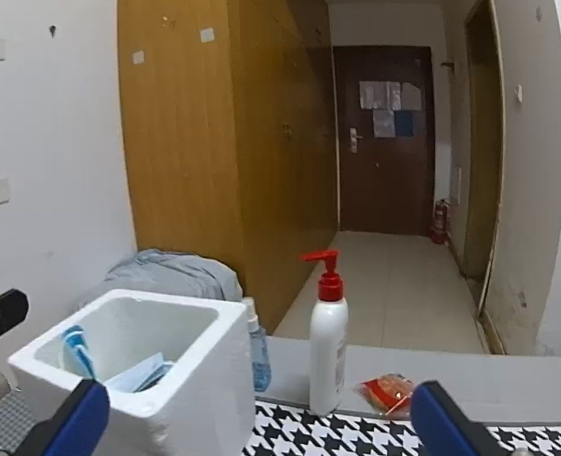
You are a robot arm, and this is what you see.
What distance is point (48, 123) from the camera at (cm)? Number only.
114.9

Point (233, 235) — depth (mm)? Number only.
1543

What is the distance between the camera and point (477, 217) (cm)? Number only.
247.8

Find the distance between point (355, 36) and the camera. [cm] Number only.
341.9

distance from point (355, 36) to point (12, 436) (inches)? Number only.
159.8

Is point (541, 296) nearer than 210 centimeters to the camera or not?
yep

